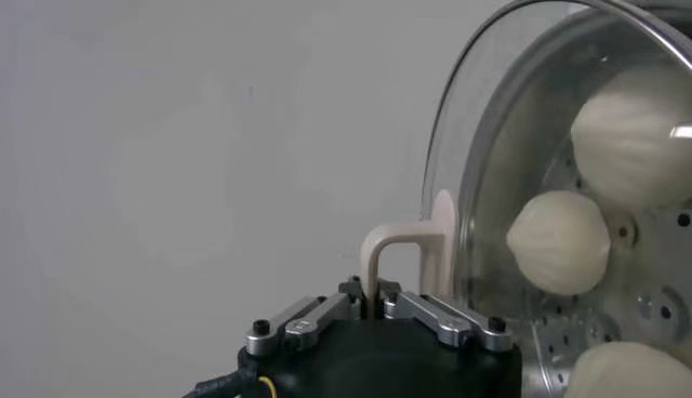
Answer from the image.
Point x=601, y=290 and point x=256, y=231 differ in depth, and the closer of them is point x=601, y=290.
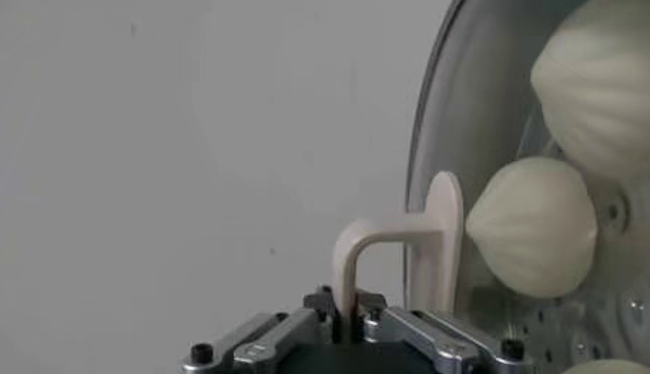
Point x=224, y=217 and point x=455, y=106 differ in depth, and the closer of them is point x=455, y=106.
